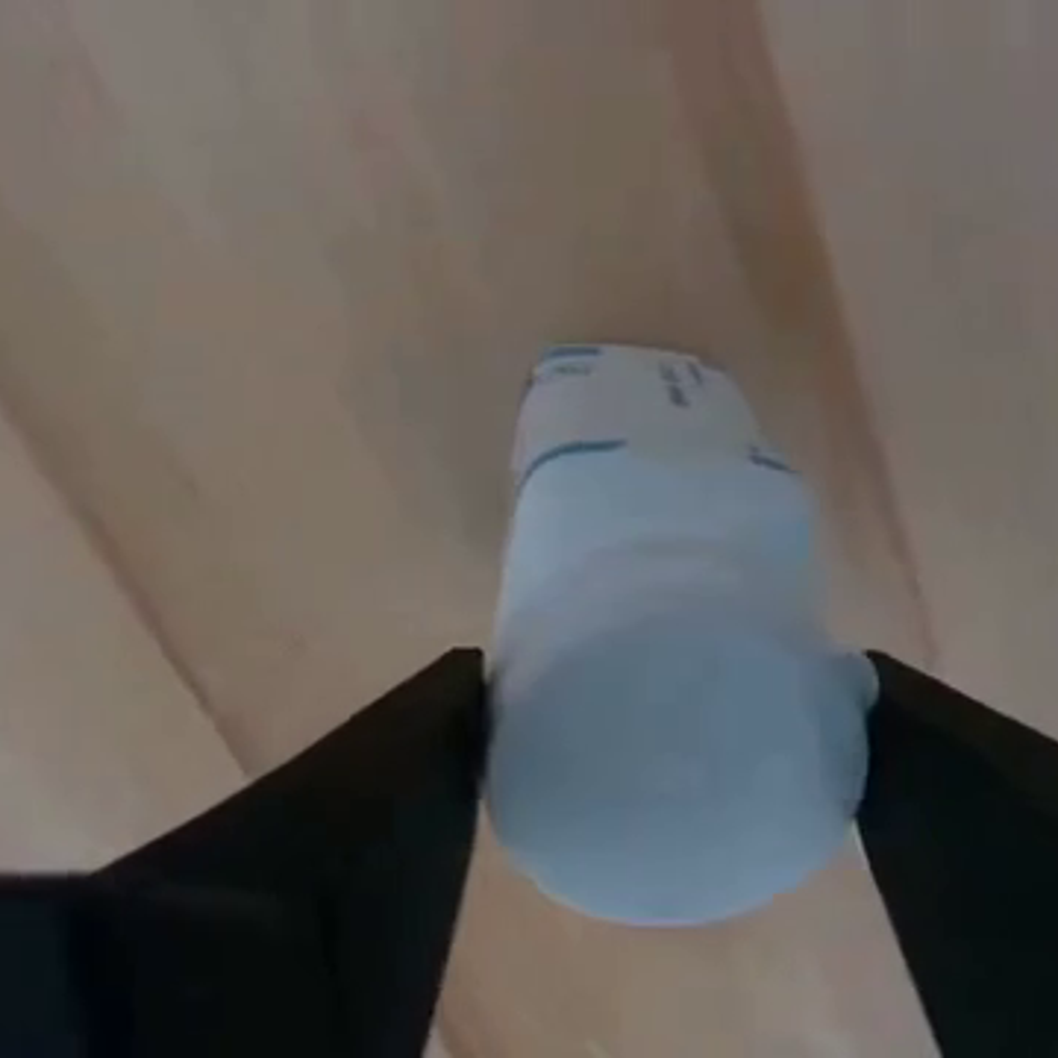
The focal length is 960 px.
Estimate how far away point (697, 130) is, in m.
0.150
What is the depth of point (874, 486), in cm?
17.8
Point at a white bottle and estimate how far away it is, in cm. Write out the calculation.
Pixel: (680, 695)
Opposite edges: (498, 632), (827, 641)
Apparent size = √((827 − 498)² + (641 − 632)²) = 329 px
Real size ≈ 3.2 cm
Distance = focal length × real size / apparent size = 960 × 3.2 / 329 = 9.3 cm
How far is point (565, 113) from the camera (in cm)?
14.8
